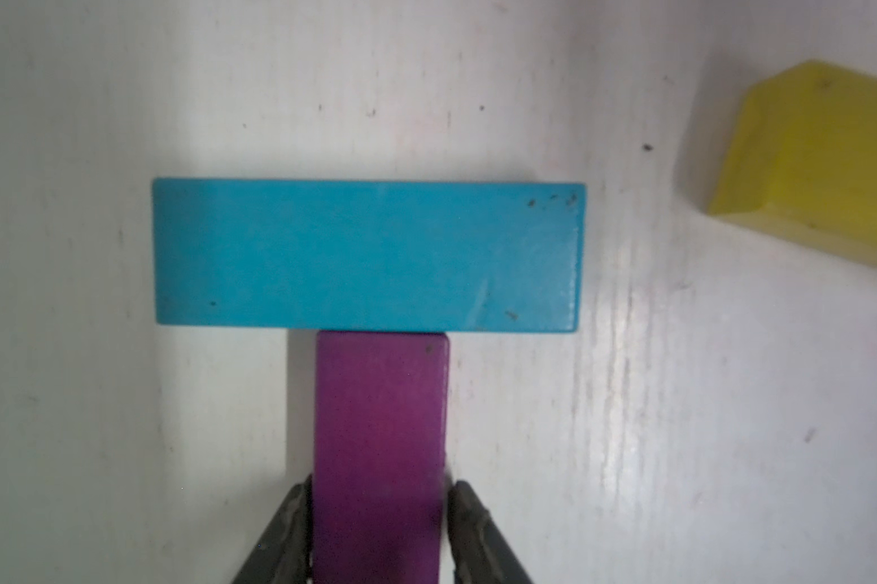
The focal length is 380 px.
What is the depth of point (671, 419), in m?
0.094
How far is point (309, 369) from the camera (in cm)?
9.6
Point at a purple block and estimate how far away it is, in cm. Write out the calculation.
Pixel: (378, 422)
Endpoints: (314, 468), (444, 471)
Size in the image = sqrt((444 - 314)**2 + (471 - 468)**2) = 130 px
Actual size ~ 2.9 cm
Depth = focal length * actual size / size in the image = 380 * 2.9 / 130 = 8.5 cm
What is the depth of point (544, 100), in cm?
8.8
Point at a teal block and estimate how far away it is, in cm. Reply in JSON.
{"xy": [368, 254], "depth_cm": 7.8}
